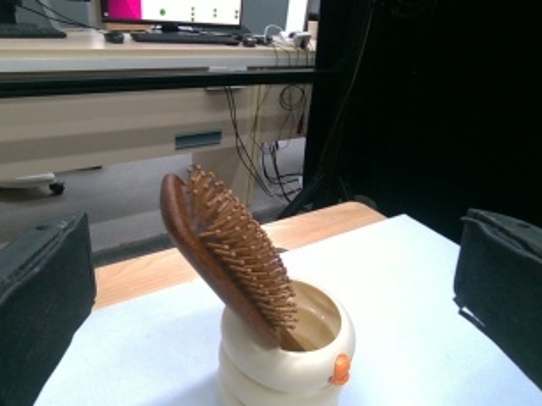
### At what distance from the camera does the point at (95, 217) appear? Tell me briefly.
Close to 1625 millimeters.

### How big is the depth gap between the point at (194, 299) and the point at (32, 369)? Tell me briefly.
It's 363 millimeters deeper.

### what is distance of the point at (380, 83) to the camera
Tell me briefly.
Its depth is about 1496 millimeters.

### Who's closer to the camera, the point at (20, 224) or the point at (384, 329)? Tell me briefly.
The point at (384, 329) is closer to the camera.

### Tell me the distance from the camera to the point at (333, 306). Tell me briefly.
Its depth is about 308 millimeters.

